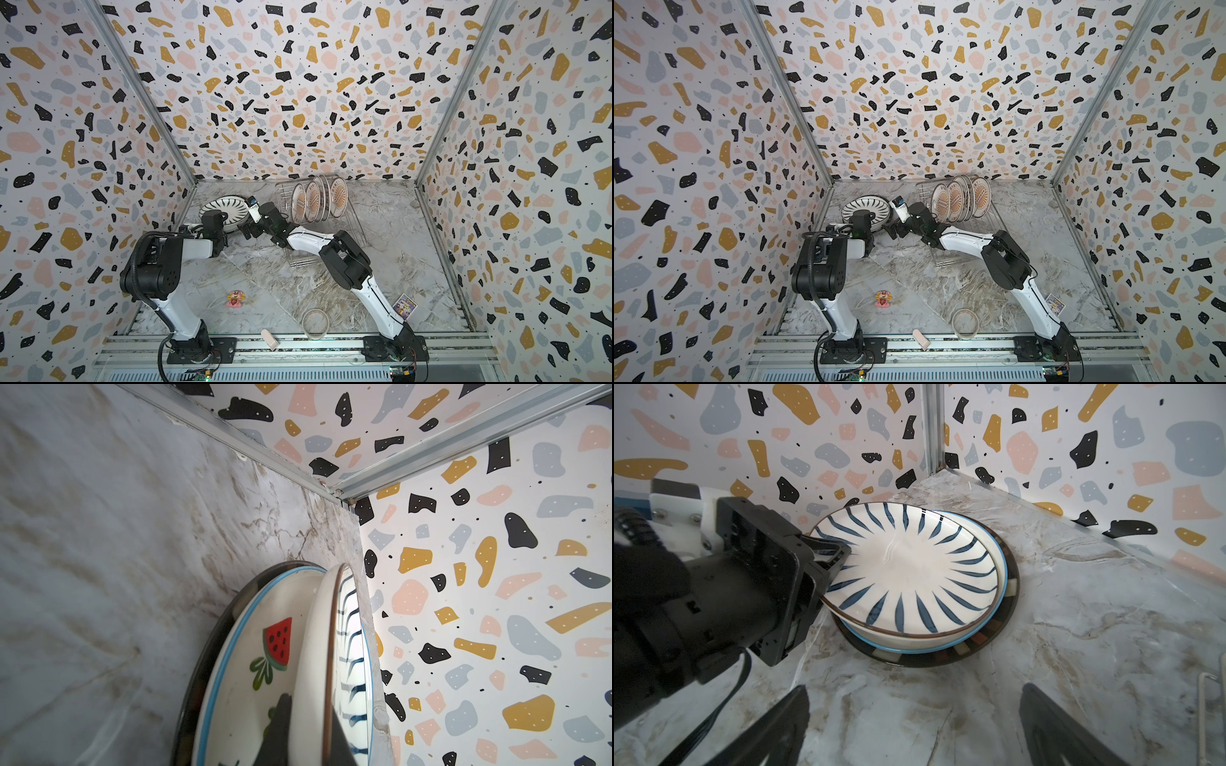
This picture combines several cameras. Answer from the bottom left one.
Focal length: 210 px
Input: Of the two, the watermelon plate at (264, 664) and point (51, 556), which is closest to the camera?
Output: point (51, 556)
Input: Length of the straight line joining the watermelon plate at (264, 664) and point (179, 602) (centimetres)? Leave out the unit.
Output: 6.1
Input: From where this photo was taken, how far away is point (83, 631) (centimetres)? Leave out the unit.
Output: 9.0
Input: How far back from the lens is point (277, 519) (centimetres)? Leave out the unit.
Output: 20.2
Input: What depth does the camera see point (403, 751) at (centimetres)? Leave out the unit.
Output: 39.4
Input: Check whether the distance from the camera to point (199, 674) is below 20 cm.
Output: yes
